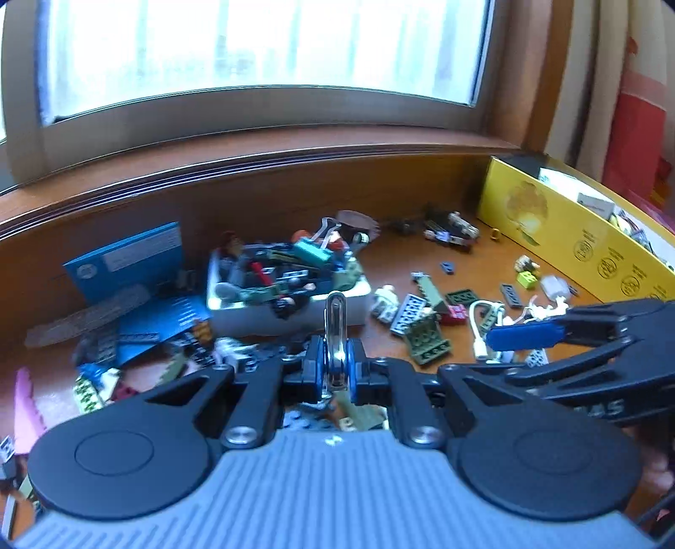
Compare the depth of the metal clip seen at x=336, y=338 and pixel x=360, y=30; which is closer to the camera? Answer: The metal clip seen at x=336, y=338.
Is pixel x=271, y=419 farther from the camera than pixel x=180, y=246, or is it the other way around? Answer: Pixel x=180, y=246.
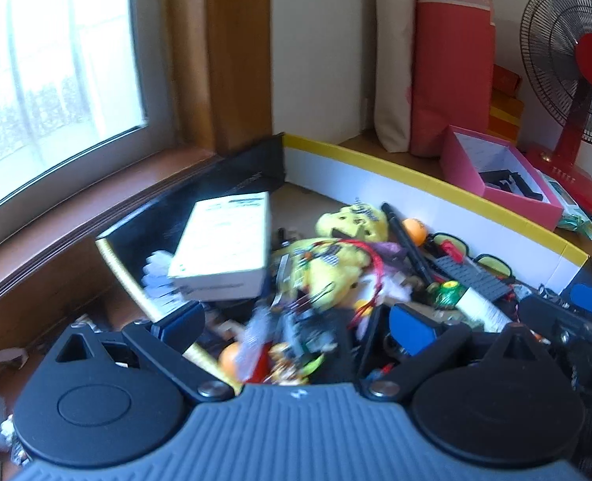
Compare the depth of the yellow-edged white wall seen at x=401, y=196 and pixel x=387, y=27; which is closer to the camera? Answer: The yellow-edged white wall seen at x=401, y=196.
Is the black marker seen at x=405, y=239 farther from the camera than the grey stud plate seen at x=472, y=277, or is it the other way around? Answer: The black marker.
